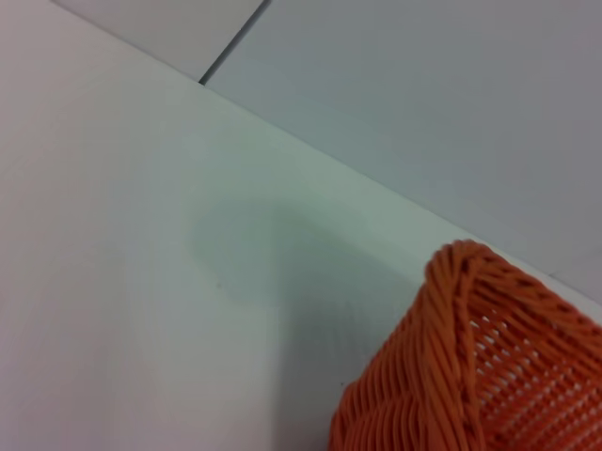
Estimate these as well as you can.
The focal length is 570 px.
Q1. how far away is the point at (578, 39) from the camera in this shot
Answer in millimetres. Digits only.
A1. 335

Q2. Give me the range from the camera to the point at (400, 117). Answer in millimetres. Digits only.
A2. 382

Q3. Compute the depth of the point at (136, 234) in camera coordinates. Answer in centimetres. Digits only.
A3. 25.4

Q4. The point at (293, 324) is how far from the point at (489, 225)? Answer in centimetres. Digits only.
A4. 26.5

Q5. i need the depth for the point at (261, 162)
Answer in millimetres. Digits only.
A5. 347

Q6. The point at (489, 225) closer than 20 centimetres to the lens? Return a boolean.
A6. False

